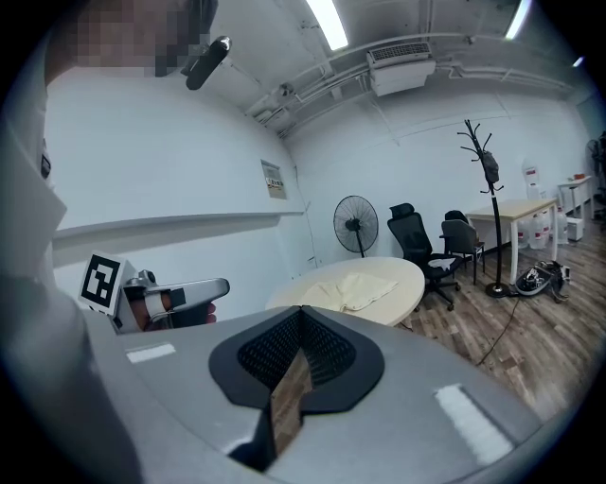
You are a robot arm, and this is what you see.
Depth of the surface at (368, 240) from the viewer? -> 1.88 m
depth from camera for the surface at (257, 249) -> 1.51 m
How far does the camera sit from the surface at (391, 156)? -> 1.77 m
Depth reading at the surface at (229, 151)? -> 1.25 m
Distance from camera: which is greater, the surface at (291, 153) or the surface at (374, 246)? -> The surface at (291, 153)
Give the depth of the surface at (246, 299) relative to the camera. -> 1.22 m
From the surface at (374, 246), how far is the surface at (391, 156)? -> 1.39 m
